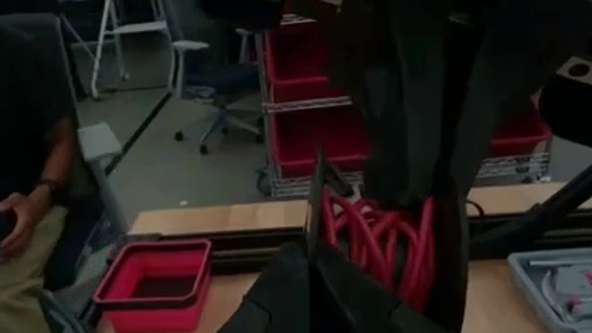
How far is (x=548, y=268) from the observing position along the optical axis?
51.5cm

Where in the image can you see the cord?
(383, 241)

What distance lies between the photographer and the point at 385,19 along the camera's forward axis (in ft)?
0.487

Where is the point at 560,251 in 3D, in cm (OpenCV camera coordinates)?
(30.2, 9.8, 53.5)

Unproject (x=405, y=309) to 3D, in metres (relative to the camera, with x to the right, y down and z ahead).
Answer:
(0.017, 0.022, 0.072)

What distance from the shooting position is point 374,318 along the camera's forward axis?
0.226 feet

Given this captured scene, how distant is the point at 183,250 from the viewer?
0.562 meters

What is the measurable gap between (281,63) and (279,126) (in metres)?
0.282

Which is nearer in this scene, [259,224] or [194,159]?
[259,224]

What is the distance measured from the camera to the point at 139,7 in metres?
4.650

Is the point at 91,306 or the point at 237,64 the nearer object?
the point at 91,306

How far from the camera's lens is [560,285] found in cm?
48.8

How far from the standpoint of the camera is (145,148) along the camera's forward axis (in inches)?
130.59

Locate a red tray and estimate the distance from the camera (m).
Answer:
(156, 275), 0.562 m

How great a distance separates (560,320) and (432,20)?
0.408m

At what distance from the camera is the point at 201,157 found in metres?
3.036

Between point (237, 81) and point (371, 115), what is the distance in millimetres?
2982

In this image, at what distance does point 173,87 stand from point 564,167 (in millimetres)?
2391

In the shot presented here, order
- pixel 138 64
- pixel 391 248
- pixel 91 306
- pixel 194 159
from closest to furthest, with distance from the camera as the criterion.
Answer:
pixel 391 248 < pixel 91 306 < pixel 194 159 < pixel 138 64
